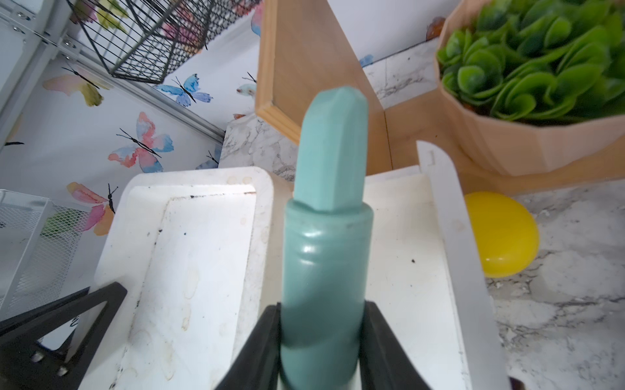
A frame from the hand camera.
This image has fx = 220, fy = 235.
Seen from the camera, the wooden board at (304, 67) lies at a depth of 5.2 inches.
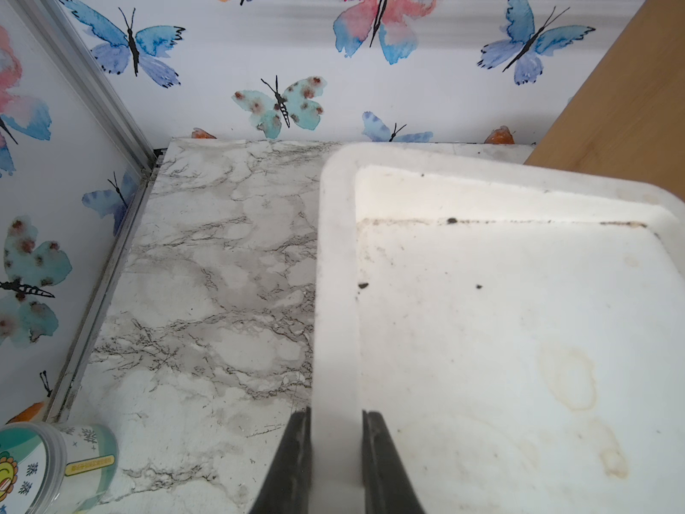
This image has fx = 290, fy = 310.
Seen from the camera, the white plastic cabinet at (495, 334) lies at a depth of 4.7 inches.
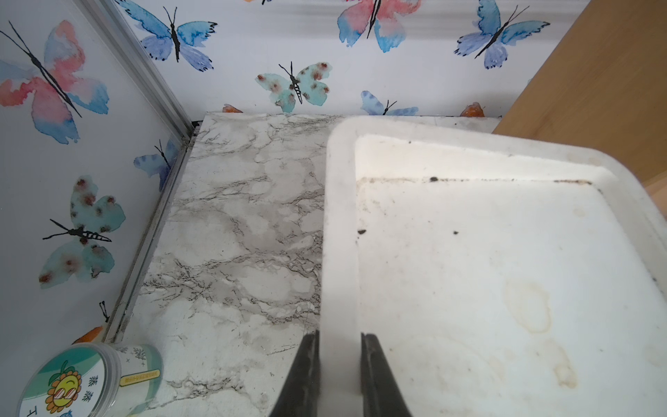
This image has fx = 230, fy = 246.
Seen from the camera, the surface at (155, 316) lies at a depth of 13.1 inches.
